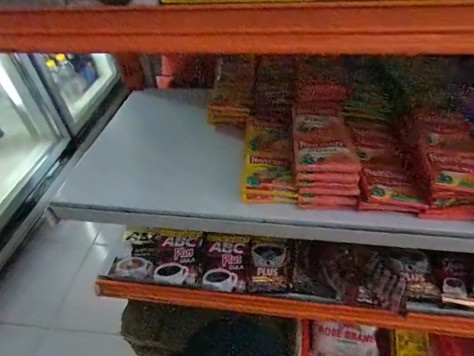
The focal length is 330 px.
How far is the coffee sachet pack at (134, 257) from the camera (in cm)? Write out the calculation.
Edges: (107, 275), (160, 235)
Physical span ≈ 11.9 cm
Span in the image = √((160 - 107)² + (275 - 235)²) = 66 px
Depth = focal length · physical span / span in the image = 330 · 11.9 / 66 = 59.5 cm
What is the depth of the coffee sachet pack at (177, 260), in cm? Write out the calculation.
Edges: (178, 230), (178, 285)
Physical span ≈ 9.5 cm
Span in the image = 285 - 230 = 55 px
Depth = focal length · physical span / span in the image = 330 · 9.5 / 55 = 57.0 cm
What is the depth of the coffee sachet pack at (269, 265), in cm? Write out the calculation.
Edges: (269, 238), (269, 292)
Physical span ≈ 9.4 cm
Span in the image = 292 - 238 = 54 px
Depth = focal length · physical span / span in the image = 330 · 9.4 / 54 = 57.4 cm
